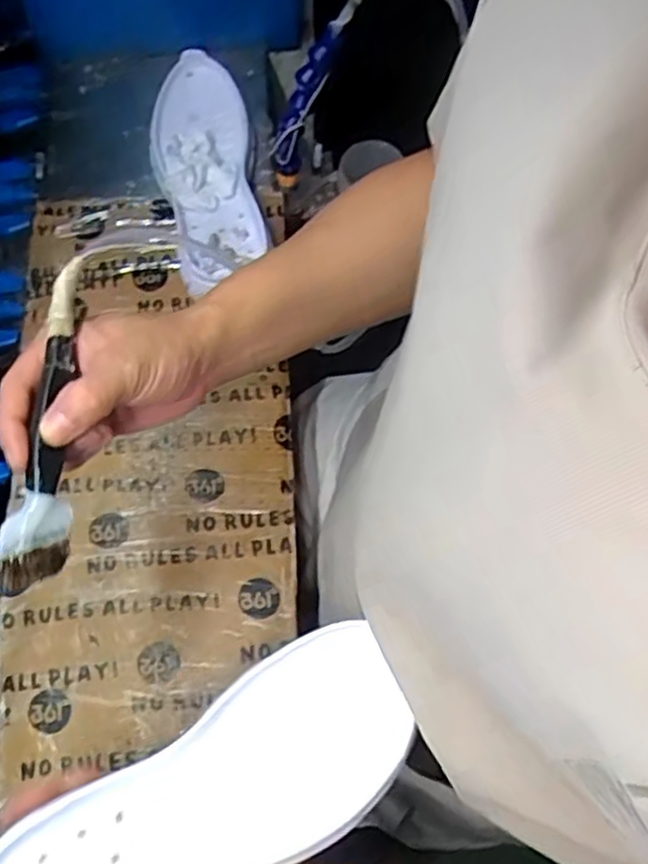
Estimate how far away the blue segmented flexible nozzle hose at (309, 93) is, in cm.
64.1
